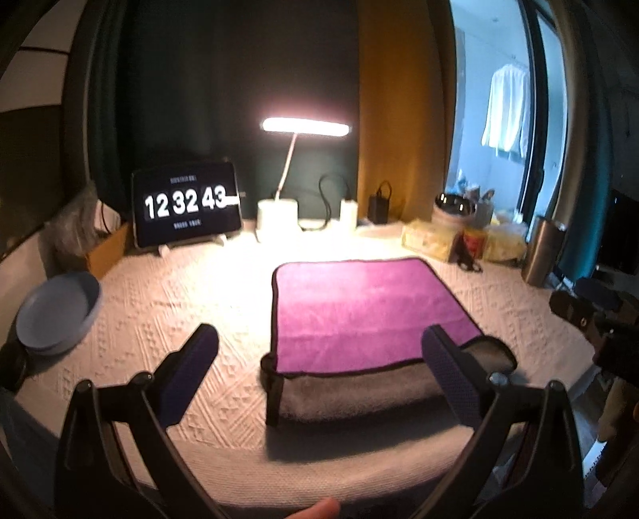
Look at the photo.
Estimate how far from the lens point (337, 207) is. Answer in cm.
~62.1 cm
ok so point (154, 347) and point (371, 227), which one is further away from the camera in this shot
point (371, 227)
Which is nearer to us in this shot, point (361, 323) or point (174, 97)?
point (361, 323)
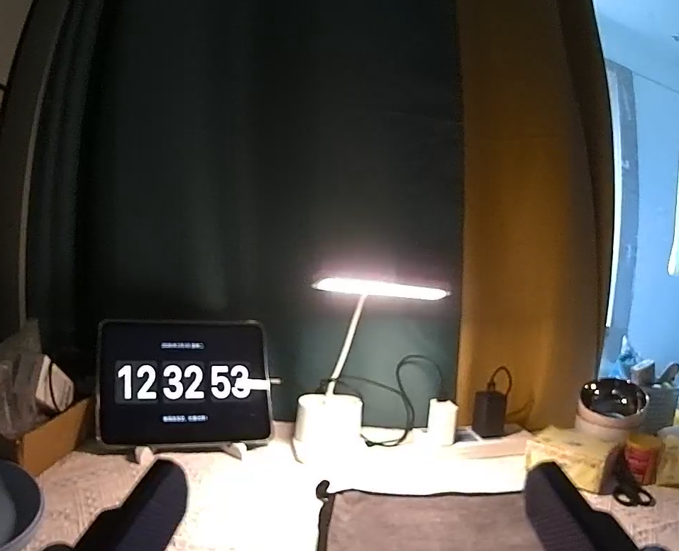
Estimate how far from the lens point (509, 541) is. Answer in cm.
~35.2 cm
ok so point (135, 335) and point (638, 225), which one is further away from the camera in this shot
point (638, 225)
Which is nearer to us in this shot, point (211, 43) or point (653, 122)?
point (211, 43)
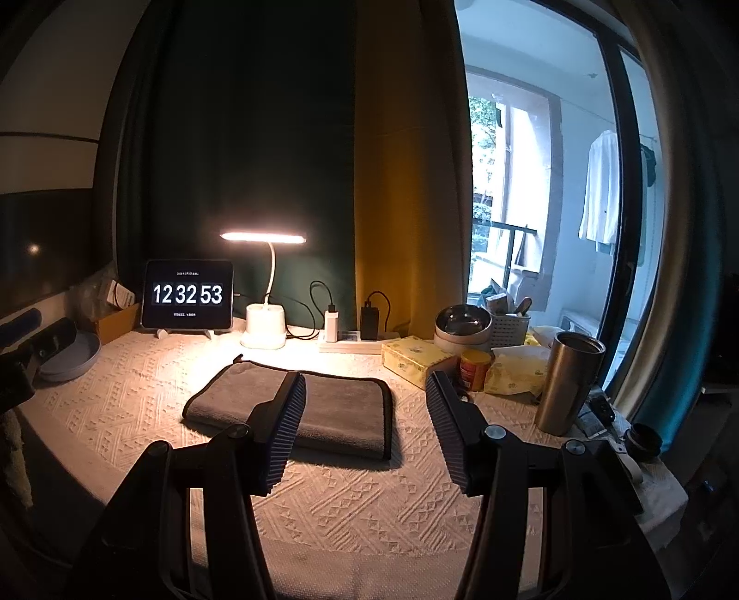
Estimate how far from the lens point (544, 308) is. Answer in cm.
~216.2 cm
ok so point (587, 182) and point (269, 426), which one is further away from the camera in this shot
point (587, 182)
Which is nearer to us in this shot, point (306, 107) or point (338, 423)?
point (338, 423)
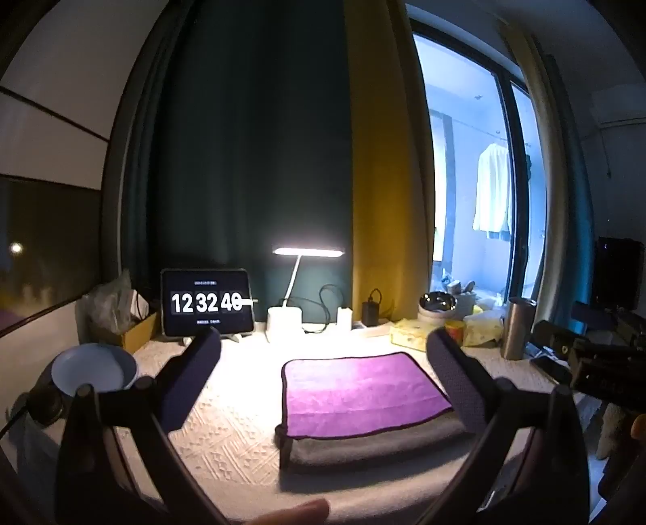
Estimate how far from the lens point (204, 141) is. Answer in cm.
~58.7 cm
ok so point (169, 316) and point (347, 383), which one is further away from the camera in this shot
point (169, 316)
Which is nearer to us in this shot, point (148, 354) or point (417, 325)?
point (148, 354)
